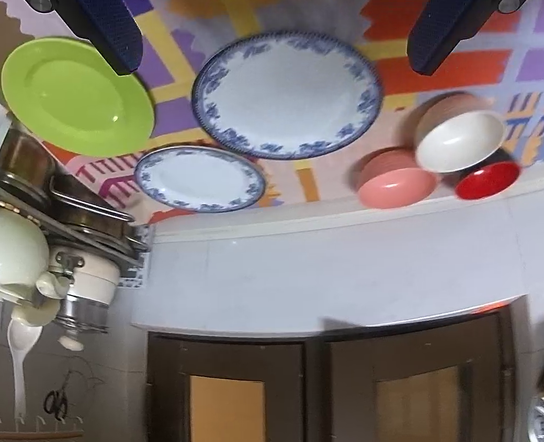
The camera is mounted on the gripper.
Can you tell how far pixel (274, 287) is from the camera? 0.568 meters
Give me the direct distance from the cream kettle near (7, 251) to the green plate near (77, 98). 0.230 meters
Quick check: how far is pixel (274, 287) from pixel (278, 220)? 0.124 meters
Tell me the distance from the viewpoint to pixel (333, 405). 0.426 meters
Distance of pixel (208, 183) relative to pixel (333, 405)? 0.412 meters
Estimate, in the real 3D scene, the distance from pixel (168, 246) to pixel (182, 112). 0.364 meters
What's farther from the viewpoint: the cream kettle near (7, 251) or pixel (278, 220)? pixel (278, 220)
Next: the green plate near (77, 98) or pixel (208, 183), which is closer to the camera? the green plate near (77, 98)
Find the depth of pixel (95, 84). 0.313 meters
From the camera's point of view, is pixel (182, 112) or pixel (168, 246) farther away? pixel (168, 246)
